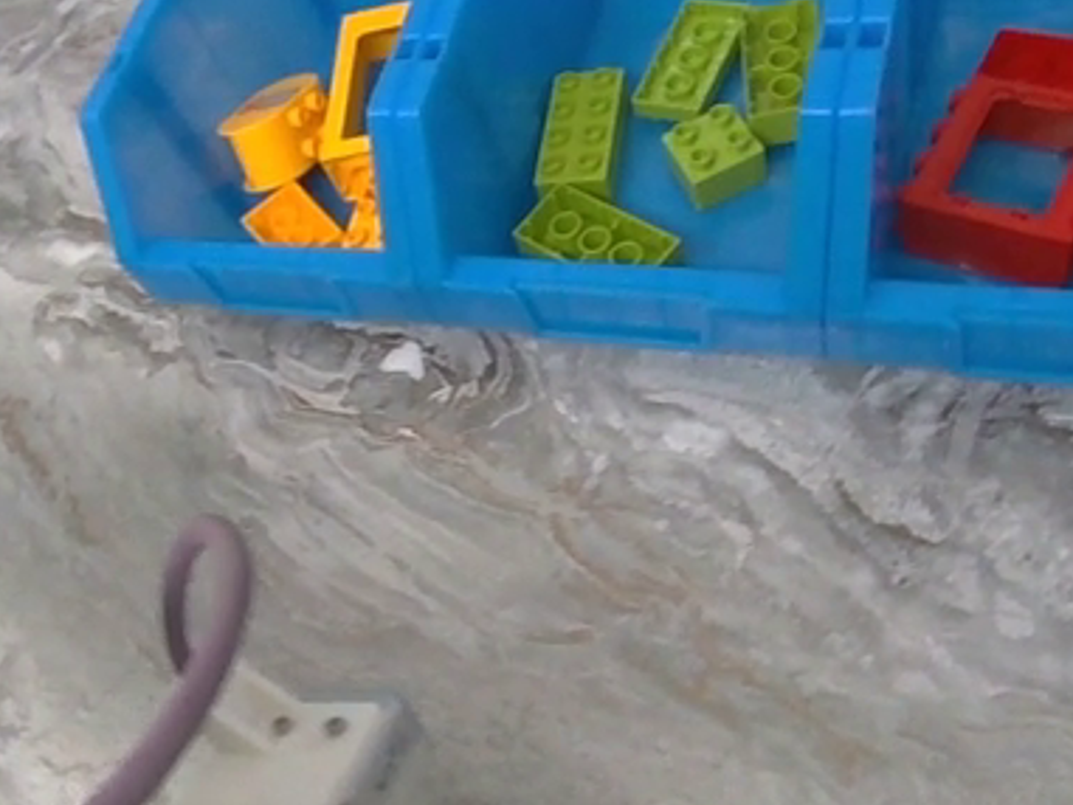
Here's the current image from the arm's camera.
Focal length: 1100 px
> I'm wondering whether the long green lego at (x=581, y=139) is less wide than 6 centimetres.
Yes.
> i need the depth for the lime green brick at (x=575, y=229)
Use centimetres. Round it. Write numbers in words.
Forty-six centimetres.
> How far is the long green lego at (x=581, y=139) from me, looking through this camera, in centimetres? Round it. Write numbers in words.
Forty-eight centimetres.
